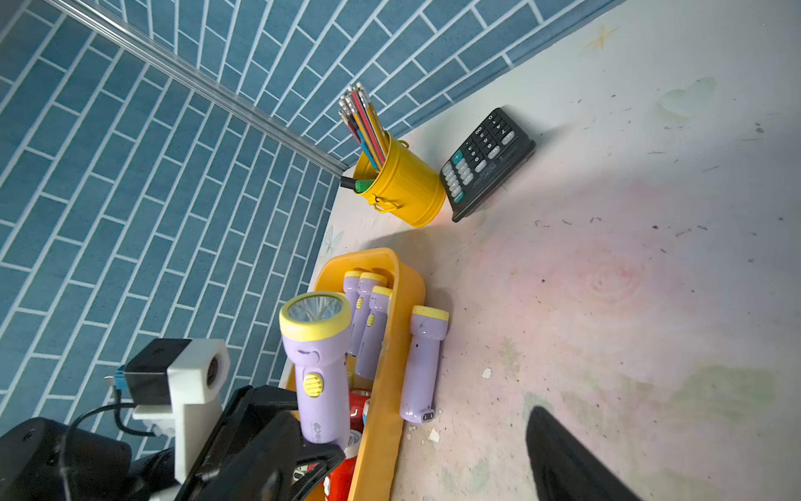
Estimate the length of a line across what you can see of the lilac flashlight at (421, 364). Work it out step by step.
Physical span ~ 3.6 cm
Edge pixels: (406, 362), (437, 367)
Span in pixels = sqrt((437 - 406)**2 + (367 - 362)**2) = 31 px
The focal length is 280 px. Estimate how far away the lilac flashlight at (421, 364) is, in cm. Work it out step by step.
Distance from the camera = focal length * physical span / span in pixels = 280 * 3.6 / 31 = 32.5 cm
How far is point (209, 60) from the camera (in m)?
0.595
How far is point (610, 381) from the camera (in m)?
0.220
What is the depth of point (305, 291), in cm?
80.2
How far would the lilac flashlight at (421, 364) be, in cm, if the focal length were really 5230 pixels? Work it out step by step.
Distance from the camera = focal length * physical span / span in pixels = 5230 * 3.6 / 31 = 607.4 cm
